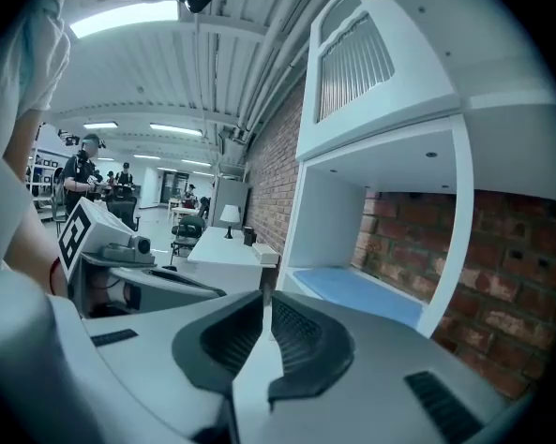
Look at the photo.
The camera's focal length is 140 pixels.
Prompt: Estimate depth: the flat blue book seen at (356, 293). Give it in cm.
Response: around 22.4 cm

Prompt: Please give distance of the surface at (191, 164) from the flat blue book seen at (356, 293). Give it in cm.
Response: around 440.1 cm

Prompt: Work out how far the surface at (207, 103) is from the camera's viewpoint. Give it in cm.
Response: around 194.5 cm

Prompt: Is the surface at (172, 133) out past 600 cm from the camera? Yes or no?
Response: no

